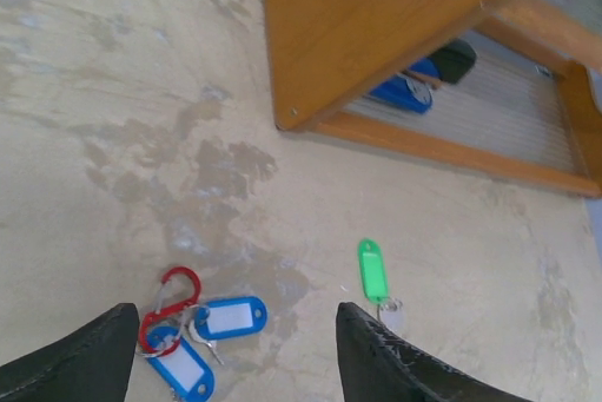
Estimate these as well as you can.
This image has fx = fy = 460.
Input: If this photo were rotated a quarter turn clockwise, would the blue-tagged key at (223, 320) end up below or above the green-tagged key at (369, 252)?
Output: above
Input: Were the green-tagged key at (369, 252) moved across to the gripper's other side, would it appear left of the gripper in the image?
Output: yes
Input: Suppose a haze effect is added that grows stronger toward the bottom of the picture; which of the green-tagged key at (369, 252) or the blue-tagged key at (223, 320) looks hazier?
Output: the blue-tagged key
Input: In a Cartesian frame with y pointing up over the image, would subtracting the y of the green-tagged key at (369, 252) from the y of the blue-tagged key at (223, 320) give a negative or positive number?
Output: negative
